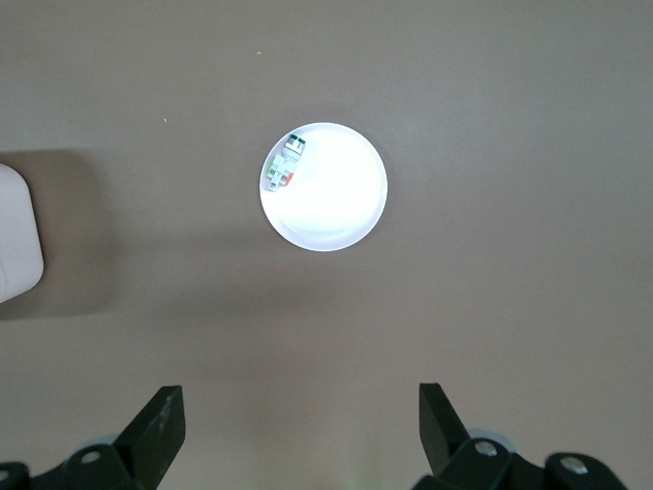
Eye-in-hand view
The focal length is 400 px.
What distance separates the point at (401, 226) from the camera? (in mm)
602
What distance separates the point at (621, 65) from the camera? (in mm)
558
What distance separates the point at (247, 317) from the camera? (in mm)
631
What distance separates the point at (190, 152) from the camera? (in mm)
591
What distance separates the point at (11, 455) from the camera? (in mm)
680
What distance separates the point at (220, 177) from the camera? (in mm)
596
